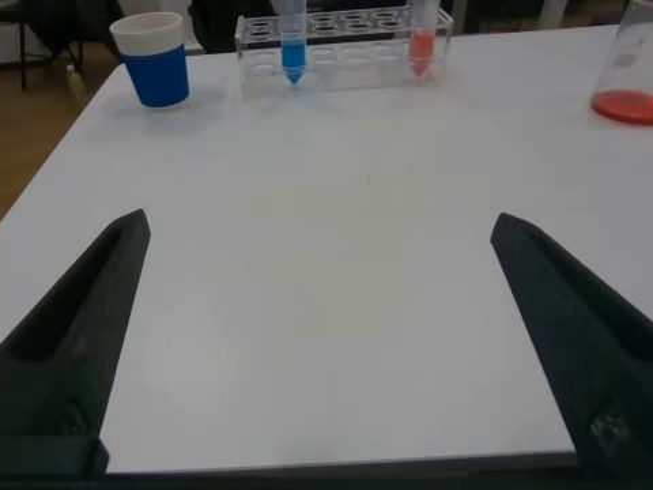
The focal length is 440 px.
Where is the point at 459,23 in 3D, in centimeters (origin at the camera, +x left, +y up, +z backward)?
(-78.7, 132.3, -269.0)

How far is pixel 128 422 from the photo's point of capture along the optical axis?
226 millimetres

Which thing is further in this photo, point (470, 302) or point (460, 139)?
point (460, 139)

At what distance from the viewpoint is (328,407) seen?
234 mm

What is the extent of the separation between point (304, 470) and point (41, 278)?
23.2 cm

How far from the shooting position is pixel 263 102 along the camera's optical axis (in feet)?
1.657

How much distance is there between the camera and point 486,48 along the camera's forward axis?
2.014 feet

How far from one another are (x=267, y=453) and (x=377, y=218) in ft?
0.641

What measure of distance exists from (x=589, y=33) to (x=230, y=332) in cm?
66.2

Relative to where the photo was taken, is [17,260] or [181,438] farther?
[17,260]

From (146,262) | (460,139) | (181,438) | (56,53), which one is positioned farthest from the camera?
(56,53)

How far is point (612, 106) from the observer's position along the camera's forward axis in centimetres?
45.0

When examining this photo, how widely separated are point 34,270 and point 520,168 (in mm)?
407

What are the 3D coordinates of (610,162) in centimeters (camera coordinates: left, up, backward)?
(-24.7, 7.2, -40.5)

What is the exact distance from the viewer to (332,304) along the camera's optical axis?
0.286 meters

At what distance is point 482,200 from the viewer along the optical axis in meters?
0.366

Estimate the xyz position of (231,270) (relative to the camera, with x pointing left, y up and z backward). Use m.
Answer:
(0.068, -0.018, -0.309)

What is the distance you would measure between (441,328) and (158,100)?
400mm

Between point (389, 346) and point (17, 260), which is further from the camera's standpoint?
point (17, 260)

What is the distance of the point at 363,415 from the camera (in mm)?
232

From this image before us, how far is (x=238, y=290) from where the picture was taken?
29.4 centimetres

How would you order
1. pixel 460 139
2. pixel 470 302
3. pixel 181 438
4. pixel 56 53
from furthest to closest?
pixel 56 53
pixel 460 139
pixel 470 302
pixel 181 438

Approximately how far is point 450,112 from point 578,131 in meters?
0.121
